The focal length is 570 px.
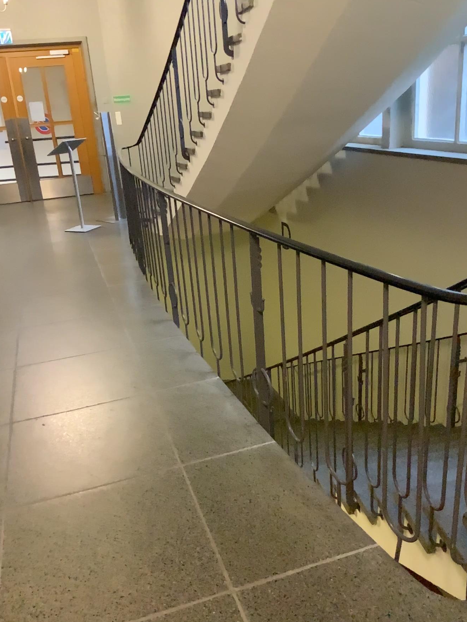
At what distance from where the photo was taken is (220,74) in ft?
14.1

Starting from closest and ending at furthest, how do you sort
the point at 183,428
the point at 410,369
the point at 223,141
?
the point at 410,369, the point at 183,428, the point at 223,141

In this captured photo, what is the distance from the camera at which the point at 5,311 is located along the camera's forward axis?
14.1 feet

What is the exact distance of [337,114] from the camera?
4565 mm

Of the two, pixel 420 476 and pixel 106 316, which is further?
pixel 106 316

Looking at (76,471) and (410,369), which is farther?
(76,471)

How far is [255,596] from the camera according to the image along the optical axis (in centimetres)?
170

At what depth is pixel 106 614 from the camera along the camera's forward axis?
166 cm

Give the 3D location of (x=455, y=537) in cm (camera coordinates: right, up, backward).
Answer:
(71, -72, -183)

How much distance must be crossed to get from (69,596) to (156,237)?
259 cm

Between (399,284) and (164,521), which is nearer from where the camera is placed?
(399,284)

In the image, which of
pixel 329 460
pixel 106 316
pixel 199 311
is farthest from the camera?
pixel 106 316

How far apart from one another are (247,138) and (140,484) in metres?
3.35

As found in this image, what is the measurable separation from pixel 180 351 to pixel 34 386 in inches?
33.1

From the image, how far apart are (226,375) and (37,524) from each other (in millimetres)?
1178

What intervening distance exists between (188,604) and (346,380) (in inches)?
38.7

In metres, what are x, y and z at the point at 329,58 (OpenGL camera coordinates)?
(0.64, 1.67, -3.71)

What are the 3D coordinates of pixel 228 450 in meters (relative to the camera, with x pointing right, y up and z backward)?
(-0.02, -0.59, -2.41)

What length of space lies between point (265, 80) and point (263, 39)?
383 millimetres

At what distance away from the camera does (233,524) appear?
6.52 feet

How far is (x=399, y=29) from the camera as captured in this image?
11.6 feet

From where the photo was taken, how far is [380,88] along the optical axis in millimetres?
4220

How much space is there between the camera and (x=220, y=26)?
4.05 m
